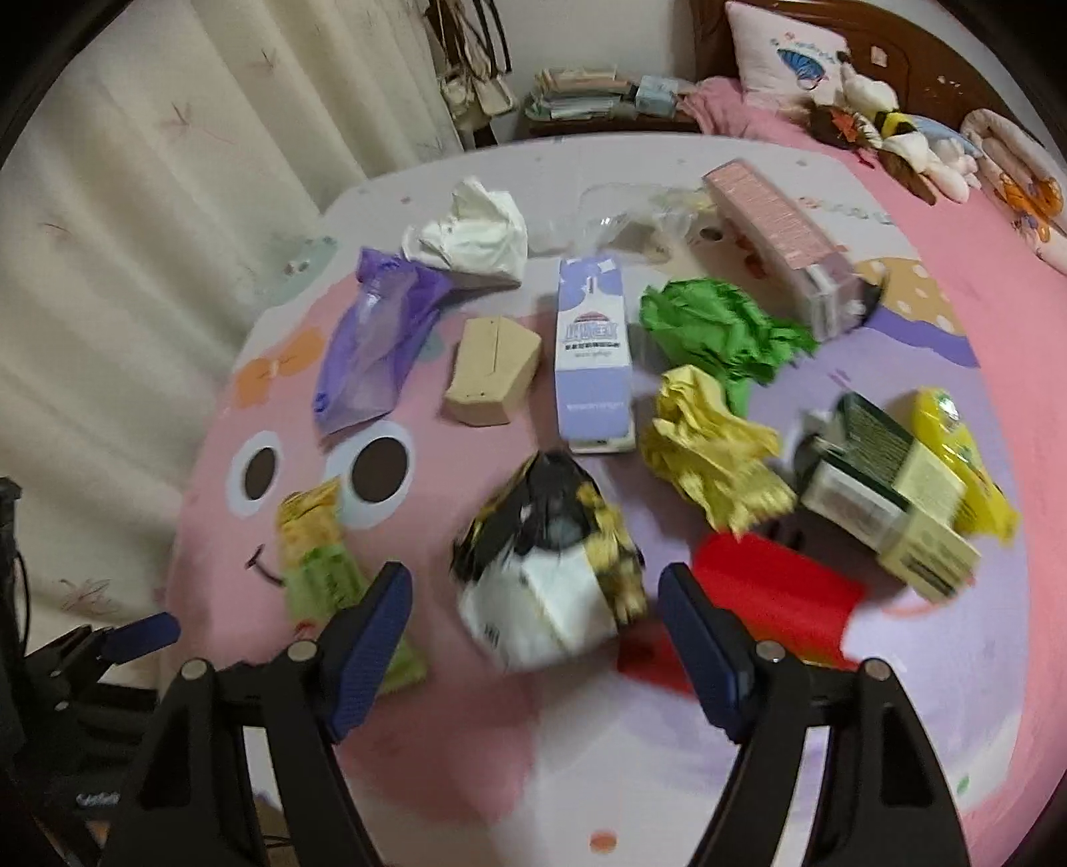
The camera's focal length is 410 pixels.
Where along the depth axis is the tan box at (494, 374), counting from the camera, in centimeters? 21cm
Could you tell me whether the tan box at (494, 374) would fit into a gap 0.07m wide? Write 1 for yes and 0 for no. 1
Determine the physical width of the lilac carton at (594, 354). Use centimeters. 4cm
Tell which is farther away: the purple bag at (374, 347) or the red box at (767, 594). The purple bag
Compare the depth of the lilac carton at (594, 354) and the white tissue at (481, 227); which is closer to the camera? The lilac carton
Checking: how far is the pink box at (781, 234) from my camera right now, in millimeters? 178mm
